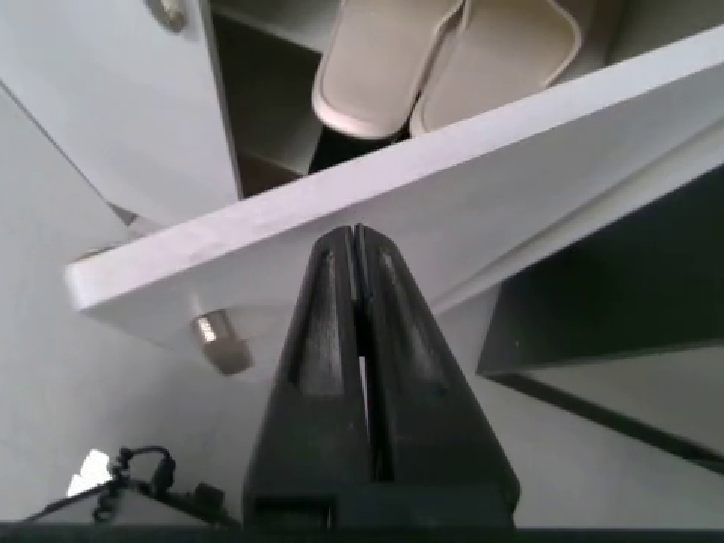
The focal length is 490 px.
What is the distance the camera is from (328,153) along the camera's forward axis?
617 millimetres

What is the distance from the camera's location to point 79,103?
529 millimetres

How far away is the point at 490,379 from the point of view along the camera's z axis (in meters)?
1.022

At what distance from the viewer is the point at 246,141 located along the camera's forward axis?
1.953 ft

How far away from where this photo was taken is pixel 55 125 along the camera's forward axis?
618 mm

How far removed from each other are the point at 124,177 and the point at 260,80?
0.275 m

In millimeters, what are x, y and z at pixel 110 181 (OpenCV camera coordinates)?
(-408, -146, 766)

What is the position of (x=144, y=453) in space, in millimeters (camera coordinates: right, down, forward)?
(-406, 339, 883)

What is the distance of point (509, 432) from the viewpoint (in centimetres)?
100.7

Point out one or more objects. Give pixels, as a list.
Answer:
- handle [219,338]

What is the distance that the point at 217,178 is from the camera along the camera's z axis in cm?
59.7

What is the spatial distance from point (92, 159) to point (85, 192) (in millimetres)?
336

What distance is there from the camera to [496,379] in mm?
1020
